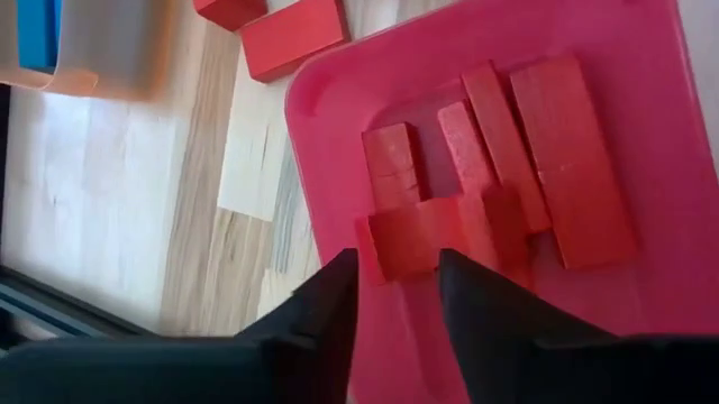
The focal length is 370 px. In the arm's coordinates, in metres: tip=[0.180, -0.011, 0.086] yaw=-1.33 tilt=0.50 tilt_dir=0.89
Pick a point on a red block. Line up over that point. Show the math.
Red block: pixel (415, 235)
Where the gripper would land: (419, 256)
Offset right in the picture ≈ -0.002 m
Offset up in the picture ≈ 0.009 m
Picture right, in the arm's axes = (cos(yaw), sin(yaw)) = (cos(-1.33), sin(-1.33)) = (0.238, -0.971)
Picture up, in the arm's axes = (-sin(yaw), cos(yaw)) = (0.971, 0.238)
Move = offset right × picture right + offset up × picture up = -0.002 × (0.238, -0.971) + 0.009 × (0.971, 0.238) = (0.008, 0.004) m
New position = tip + move = (0.180, -0.011) + (0.008, 0.004) = (0.188, -0.007) m
Length of the move = √(0.008² + 0.004²) = 0.009 m
Lined up before moving (within 0.02 m)? 0.009 < 0.02, so yes
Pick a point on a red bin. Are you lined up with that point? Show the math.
Red bin: pixel (646, 67)
Where the gripper would land: (419, 256)
Offset right in the picture ≈ 0.093 m
Offset up in the picture ≈ 0.079 m
Picture right, in the arm's axes = (cos(yaw), sin(yaw)) = (cos(-1.33), sin(-1.33)) = (0.238, -0.971)
Picture up, in the arm's axes = (-sin(yaw), cos(yaw)) = (0.971, 0.238)
Move = offset right × picture right + offset up × picture up = 0.093 × (0.238, -0.971) + 0.079 × (0.971, 0.238) = (0.099, -0.072) m
New position = tip + move = (0.180, -0.011) + (0.099, -0.072) = (0.279, -0.083) m
Length of the move = √(0.099² + (-0.072)²) = 0.122 m
Lined up (within 0.02 m)? 0.122 ≥ 0.02, so no
